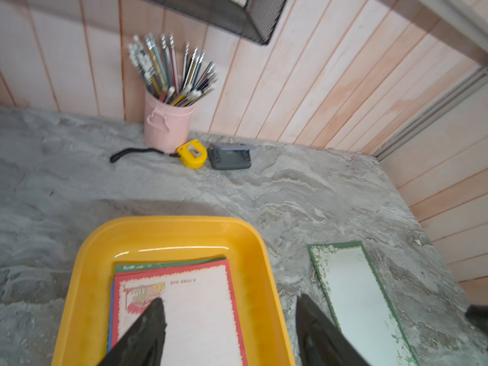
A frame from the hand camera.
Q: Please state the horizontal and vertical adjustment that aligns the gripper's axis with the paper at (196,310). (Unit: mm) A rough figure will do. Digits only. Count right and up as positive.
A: (-50, -195)
